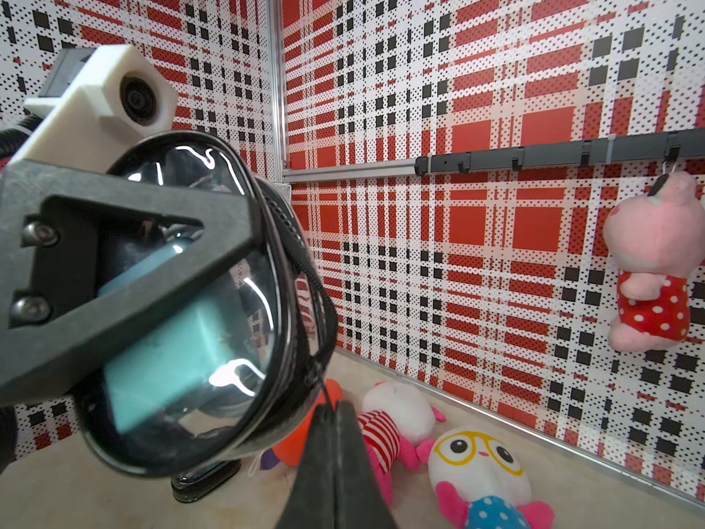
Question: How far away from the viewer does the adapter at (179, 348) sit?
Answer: Somewhere near 3.2 inches.

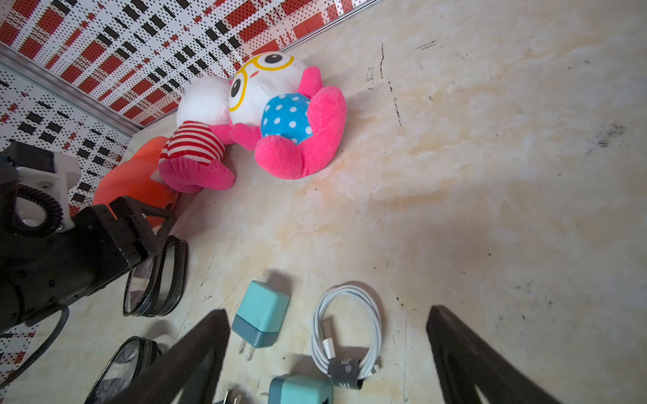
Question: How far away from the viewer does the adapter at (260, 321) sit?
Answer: Somewhere near 8.3 inches.

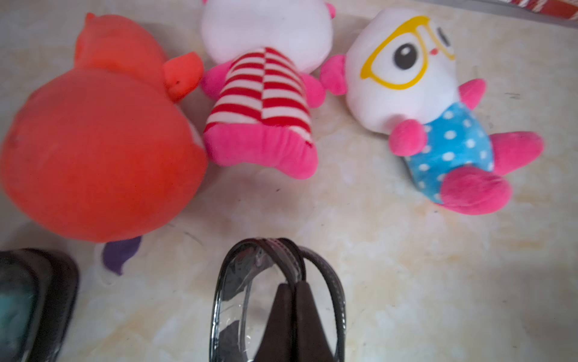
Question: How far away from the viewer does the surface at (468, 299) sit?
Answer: Somewhere near 8.5 inches.

